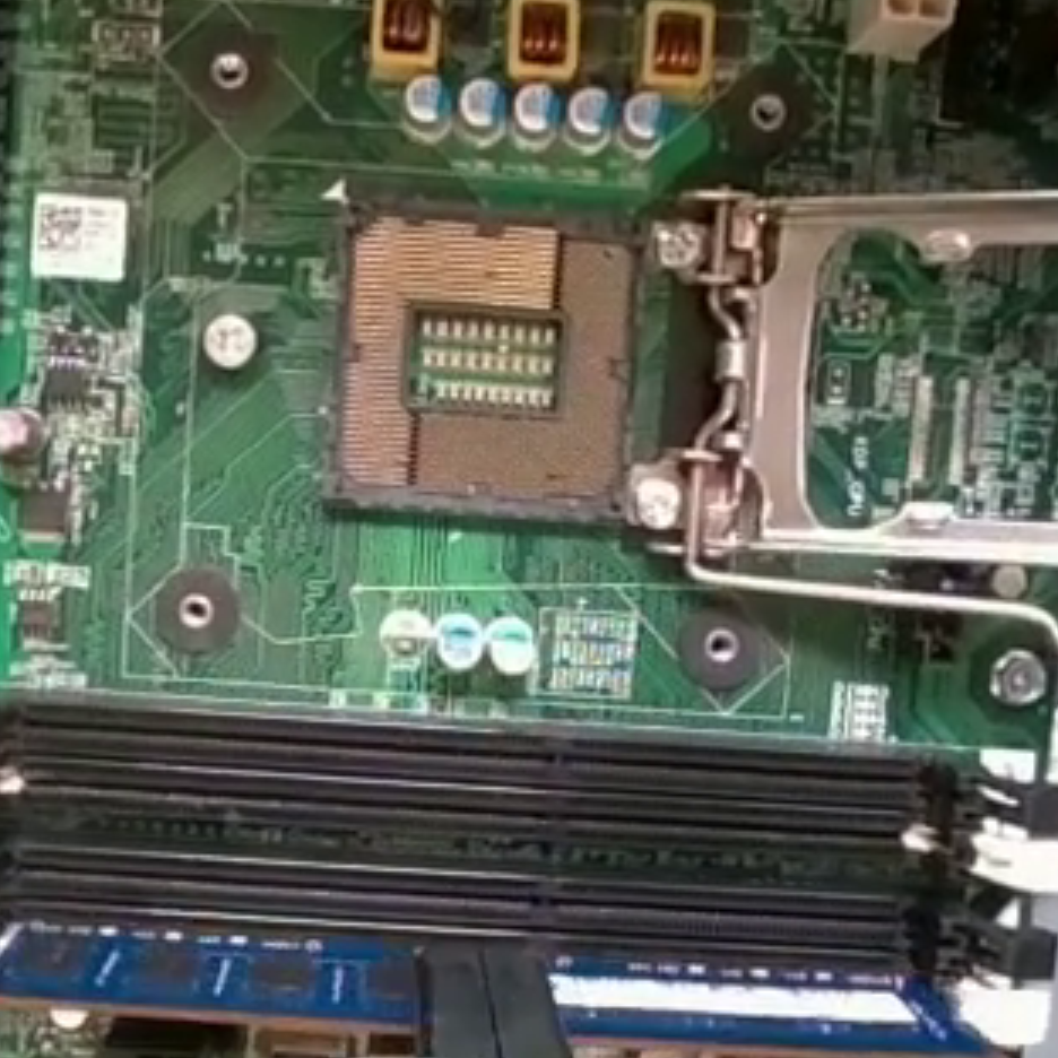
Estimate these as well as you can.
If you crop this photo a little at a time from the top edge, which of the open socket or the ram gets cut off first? the open socket
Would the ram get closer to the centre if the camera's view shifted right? no
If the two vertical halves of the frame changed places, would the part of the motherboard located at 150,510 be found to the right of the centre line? yes
